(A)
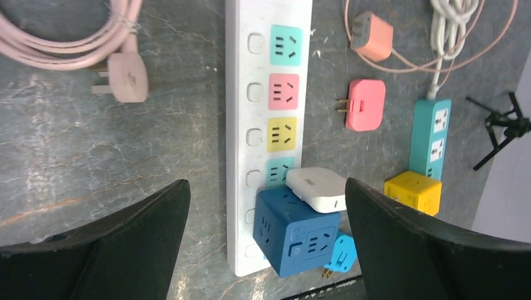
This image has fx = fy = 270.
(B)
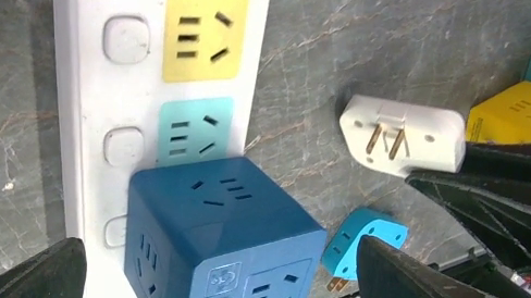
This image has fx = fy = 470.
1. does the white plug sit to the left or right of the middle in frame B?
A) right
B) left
A)
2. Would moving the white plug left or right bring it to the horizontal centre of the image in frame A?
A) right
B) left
A)
